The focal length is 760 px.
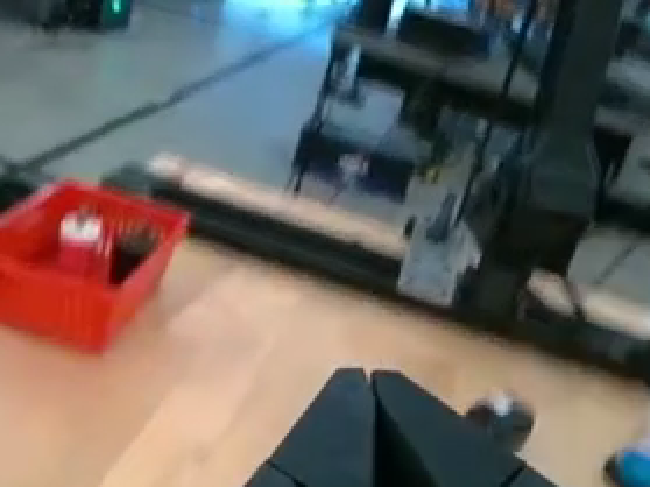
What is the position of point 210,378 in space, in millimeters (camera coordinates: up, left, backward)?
(-94, 79, -518)

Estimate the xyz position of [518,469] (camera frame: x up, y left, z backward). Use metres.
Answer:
(-0.022, -0.019, -0.074)

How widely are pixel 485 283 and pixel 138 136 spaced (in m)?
2.960

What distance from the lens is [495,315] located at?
2.219 ft

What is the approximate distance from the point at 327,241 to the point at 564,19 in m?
0.287

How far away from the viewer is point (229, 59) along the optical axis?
4.890 meters

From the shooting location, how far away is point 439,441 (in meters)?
0.081

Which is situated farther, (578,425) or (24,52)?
(24,52)

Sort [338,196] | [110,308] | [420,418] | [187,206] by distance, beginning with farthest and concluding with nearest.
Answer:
1. [338,196]
2. [187,206]
3. [110,308]
4. [420,418]

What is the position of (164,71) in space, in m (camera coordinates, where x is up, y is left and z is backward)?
(1.022, 0.959, -4.474)

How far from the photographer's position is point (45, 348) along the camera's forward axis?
501 mm

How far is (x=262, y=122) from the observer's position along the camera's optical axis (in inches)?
159.13

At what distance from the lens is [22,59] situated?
3.998 metres

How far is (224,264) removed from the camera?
673 mm

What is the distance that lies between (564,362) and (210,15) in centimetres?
525.5

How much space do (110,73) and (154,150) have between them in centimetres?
112.0

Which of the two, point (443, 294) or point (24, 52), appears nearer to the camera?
point (443, 294)

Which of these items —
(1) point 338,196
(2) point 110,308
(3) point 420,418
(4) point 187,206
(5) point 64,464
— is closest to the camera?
(3) point 420,418

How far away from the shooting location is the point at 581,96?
0.620m

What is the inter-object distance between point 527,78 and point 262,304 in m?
0.619

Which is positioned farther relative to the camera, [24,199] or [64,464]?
[24,199]

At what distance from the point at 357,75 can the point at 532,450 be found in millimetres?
731

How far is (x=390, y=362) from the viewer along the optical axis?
1.953ft
